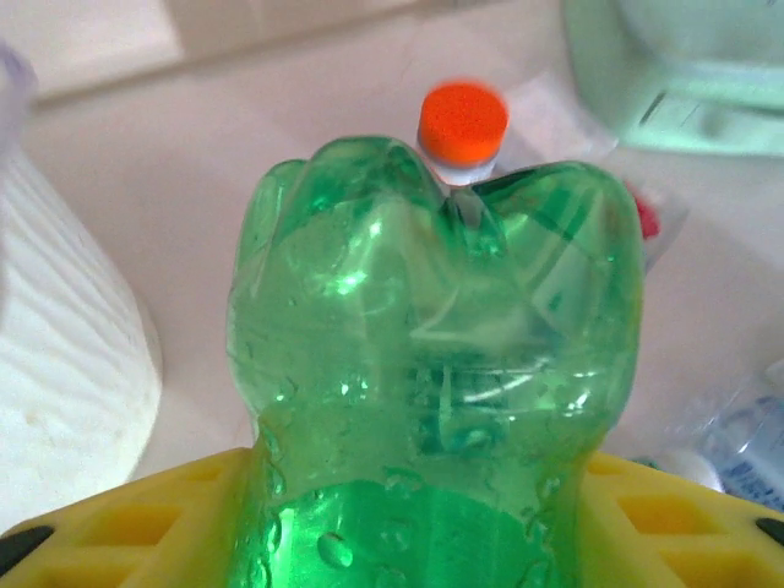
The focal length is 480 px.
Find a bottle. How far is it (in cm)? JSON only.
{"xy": [463, 116], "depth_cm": 27.6}
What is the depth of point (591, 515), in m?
0.069
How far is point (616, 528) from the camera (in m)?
0.063
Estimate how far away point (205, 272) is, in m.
0.346
